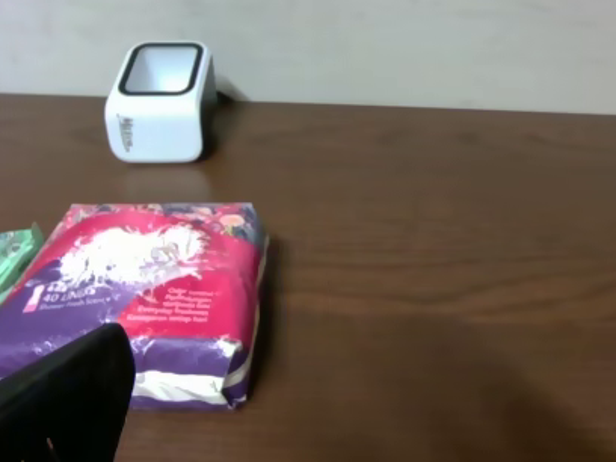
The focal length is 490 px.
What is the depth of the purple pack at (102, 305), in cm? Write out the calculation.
Actual size ≈ 12.8 cm
Opposite edges: (0, 305), (258, 305)
Size in the image = 258 − 0 = 258 px
Depth = focal length × actual size / size in the image = 490 × 12.8 / 258 = 24.3 cm
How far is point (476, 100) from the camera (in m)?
0.601
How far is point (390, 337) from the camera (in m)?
0.302
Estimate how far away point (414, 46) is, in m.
0.567
